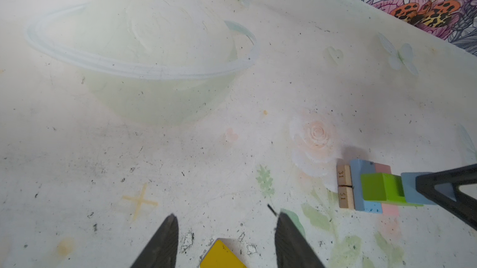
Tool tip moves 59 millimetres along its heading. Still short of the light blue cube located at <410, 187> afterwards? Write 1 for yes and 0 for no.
1
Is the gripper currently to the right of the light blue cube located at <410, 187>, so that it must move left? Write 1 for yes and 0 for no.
0
